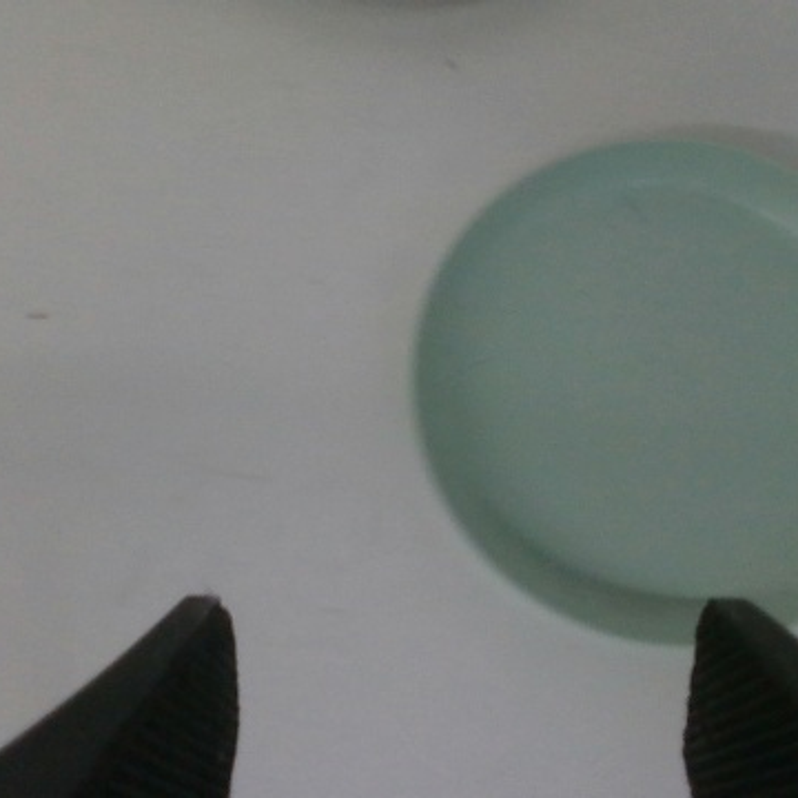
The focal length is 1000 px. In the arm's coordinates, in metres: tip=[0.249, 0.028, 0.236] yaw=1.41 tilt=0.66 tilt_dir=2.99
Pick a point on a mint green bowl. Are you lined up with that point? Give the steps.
Mint green bowl: pixel (677, 389)
Going straight down, the gripper lands at: (438, 695)
Error right in the picture ≈ 0.089 m
Error up in the picture ≈ 0.110 m
Picture right, in the arm's axes = (cos(yaw), sin(yaw)) = (cos(1.41), sin(1.41)) = (0.160, 0.987)
Picture up, in the arm's axes = (-sin(yaw), cos(yaw)) = (-0.987, 0.160)
Move = error right × picture right + error up × picture up = 0.089 × (0.160, 0.987) + 0.110 × (-0.987, 0.160) = (-0.094, 0.105) m
Goal = tip + move = (0.249, 0.028) + (-0.094, 0.105) = (0.155, 0.133) m
Distance to move = √((-0.094)² + 0.105²) = 0.141 m
Lined up (within 0.02 m)? 0.141 ≥ 0.02, so no
